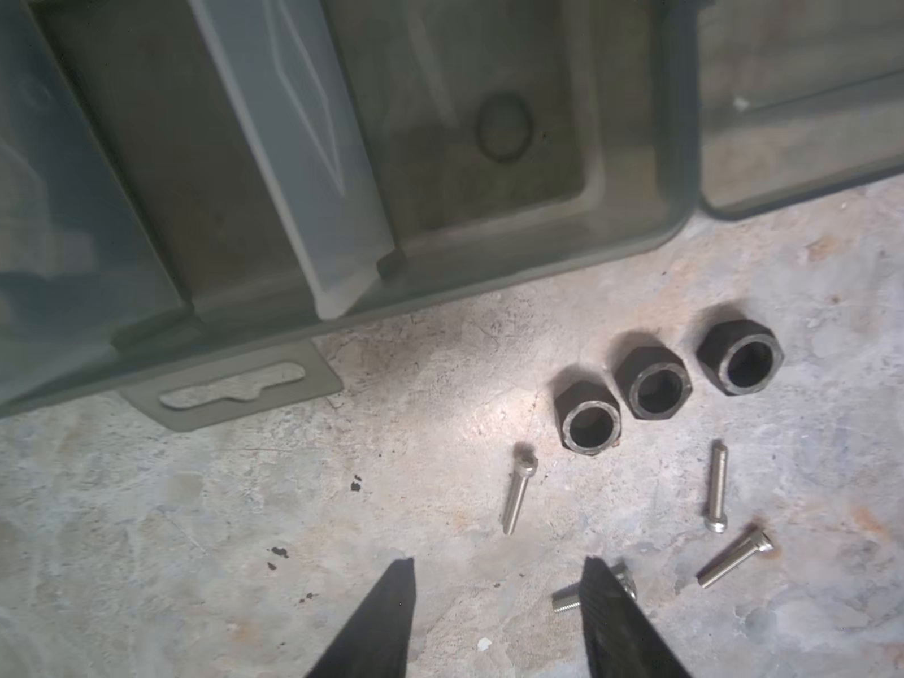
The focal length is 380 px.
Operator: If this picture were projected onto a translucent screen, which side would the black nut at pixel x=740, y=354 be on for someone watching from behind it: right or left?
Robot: Left
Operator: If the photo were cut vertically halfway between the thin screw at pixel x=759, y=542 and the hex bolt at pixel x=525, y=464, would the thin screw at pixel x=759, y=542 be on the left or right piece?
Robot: Right
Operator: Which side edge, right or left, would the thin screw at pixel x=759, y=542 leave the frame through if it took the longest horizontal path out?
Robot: Left
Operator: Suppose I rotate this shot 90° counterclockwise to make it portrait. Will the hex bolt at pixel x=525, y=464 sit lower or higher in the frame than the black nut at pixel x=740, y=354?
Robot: Lower
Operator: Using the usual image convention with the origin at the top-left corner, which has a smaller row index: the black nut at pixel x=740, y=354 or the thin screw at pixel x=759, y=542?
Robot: The black nut
